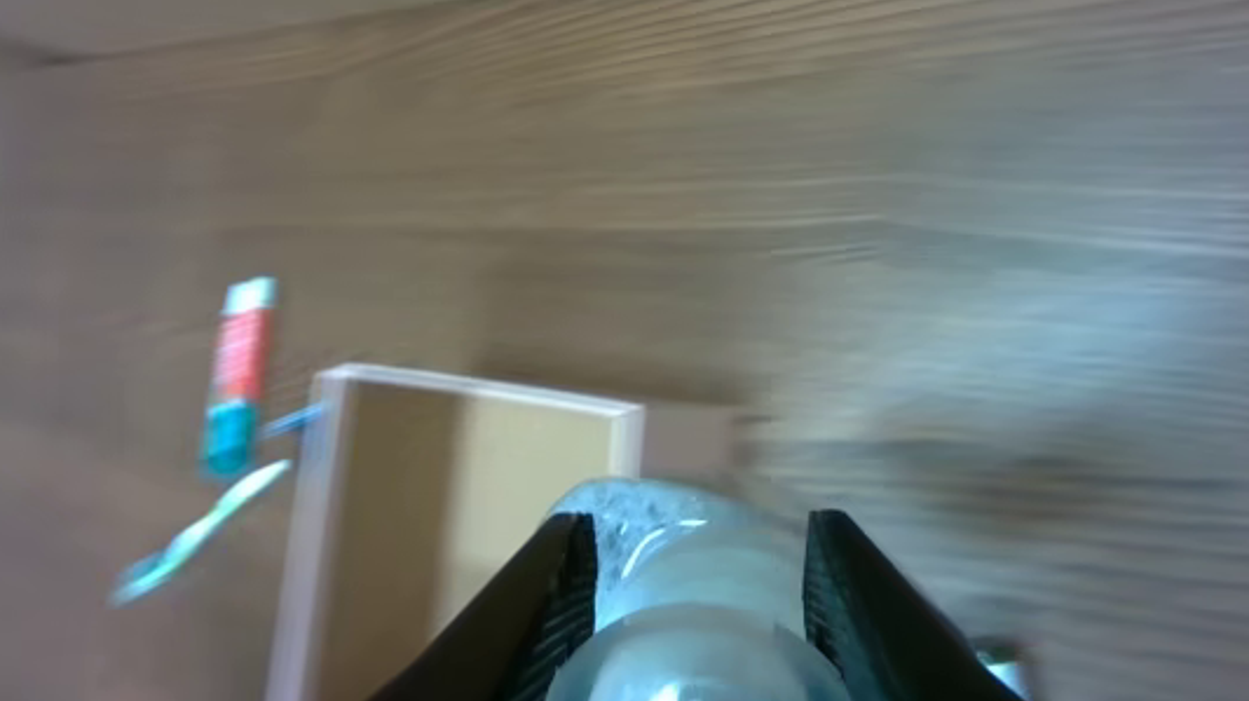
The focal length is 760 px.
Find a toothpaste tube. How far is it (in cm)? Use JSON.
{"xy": [251, 296], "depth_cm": 60.8}
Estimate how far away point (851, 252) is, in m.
0.386
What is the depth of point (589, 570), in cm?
9.1
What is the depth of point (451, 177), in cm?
52.8
